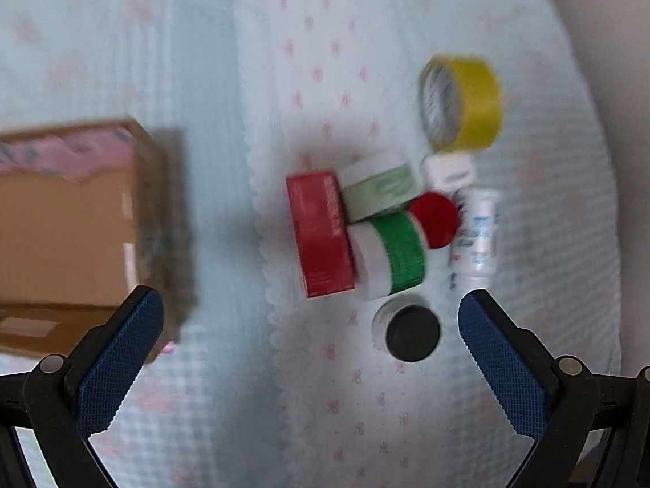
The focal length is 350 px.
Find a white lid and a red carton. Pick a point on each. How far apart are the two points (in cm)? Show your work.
White lid: at (370, 259), depth: about 28.1 cm
Red carton: at (320, 231), depth: about 29.0 cm
Offset in the image plane: about 4.7 cm
Depth offset = 29.0 - 28.1 = 0.9 cm
Distance = sqrt(offset in the image plane^2 + depth offset^2) = sqrt(4.7^2 + 0.9^2) = 4.8 cm
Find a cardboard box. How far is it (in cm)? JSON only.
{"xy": [25, 236], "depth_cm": 28.3}
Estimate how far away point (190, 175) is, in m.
0.330
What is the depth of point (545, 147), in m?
0.407
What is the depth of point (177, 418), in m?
0.289
